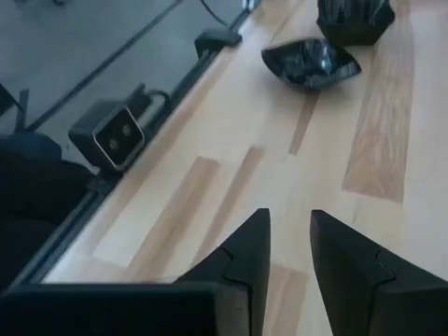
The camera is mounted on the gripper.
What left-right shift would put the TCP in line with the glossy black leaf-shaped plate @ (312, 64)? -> Should be 4.4 cm right.
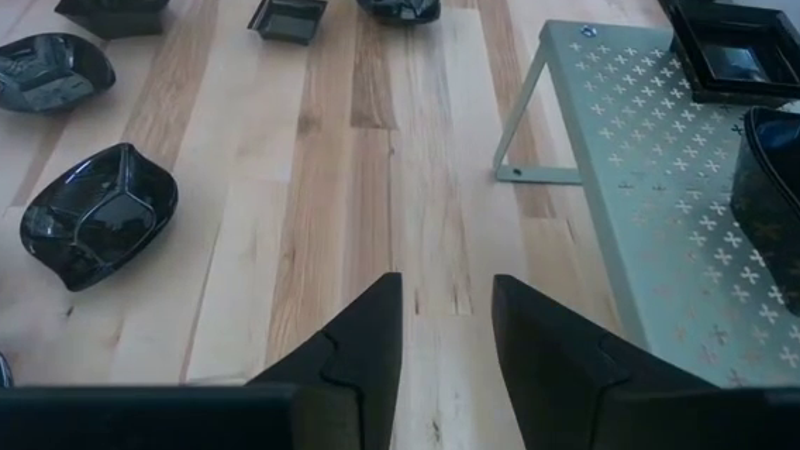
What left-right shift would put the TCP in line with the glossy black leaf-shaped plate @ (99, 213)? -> Should be 22.0 cm left.
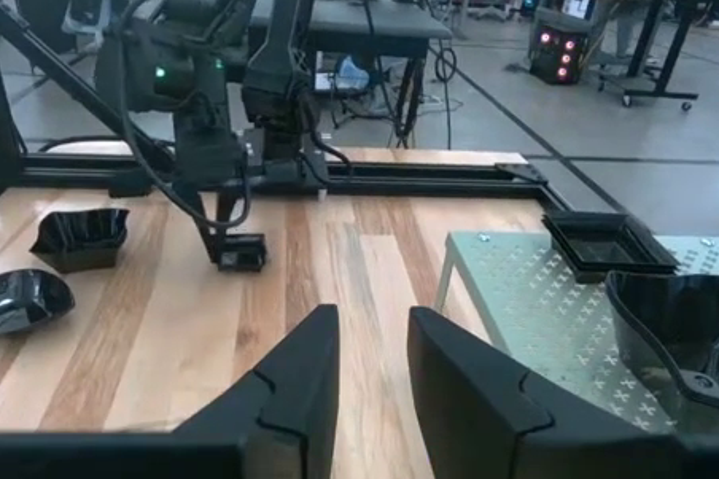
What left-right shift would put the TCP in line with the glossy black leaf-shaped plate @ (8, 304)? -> Should be 28.6 cm left.
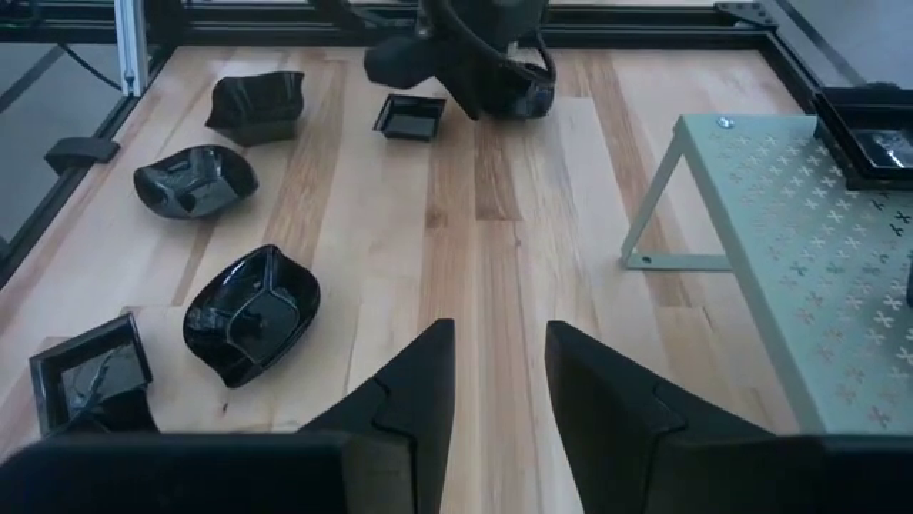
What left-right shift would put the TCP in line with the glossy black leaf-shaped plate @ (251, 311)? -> Should be 16.0 cm left.
